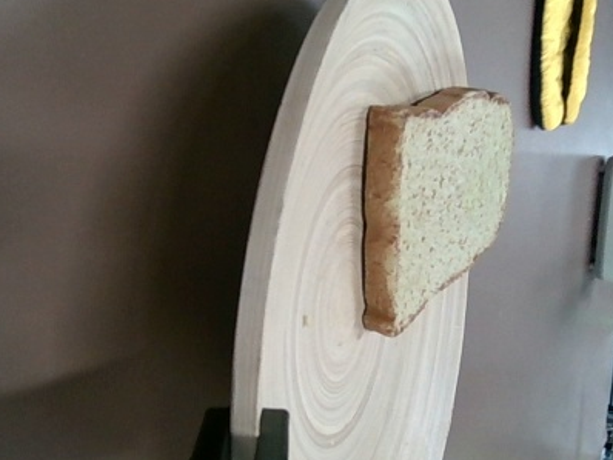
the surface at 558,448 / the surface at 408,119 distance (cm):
100.1
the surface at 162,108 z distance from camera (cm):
21.8
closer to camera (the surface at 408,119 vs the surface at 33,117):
surface at 33,117
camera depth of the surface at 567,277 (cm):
98.1
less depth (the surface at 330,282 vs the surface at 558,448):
surface at 330,282
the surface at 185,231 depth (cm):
23.3
